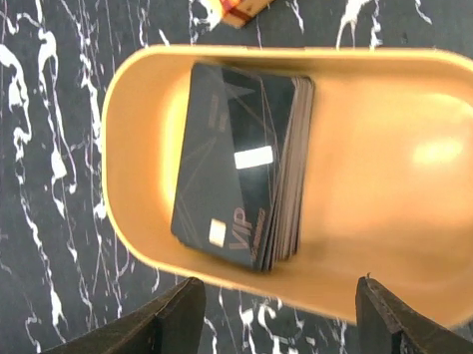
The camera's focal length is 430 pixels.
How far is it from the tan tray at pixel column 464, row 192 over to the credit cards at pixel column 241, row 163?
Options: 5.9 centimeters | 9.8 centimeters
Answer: 9.8 centimeters
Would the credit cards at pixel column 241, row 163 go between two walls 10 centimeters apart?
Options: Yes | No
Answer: Yes
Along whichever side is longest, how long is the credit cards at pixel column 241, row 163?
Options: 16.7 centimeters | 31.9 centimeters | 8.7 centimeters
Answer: 8.7 centimeters
